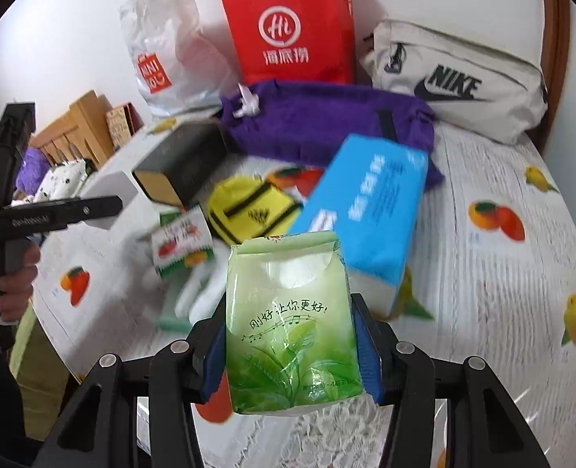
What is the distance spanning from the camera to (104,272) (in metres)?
0.258

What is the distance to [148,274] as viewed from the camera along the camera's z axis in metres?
0.246

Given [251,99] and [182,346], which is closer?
[182,346]

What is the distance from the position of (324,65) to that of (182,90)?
0.298 meters

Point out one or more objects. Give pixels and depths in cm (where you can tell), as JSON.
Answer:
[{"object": "headboard", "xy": [78, 128]}, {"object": "green tissue pack", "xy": [288, 325], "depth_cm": 9.6}]

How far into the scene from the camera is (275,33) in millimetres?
366

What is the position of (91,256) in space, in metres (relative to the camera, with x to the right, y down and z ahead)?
(-0.282, 0.033, 0.281)

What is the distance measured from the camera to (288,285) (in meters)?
0.105

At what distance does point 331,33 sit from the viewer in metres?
0.336

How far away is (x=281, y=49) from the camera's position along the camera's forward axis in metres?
0.391

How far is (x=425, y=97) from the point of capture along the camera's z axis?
0.334 meters

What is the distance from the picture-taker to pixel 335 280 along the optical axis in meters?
0.105

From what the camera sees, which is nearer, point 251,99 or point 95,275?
point 95,275

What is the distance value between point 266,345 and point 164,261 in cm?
16.4

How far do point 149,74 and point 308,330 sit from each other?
589 millimetres

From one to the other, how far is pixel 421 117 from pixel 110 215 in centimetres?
38.9

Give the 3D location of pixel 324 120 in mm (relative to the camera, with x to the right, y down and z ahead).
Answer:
(59, -184, 376)

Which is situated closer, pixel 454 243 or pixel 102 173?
pixel 454 243
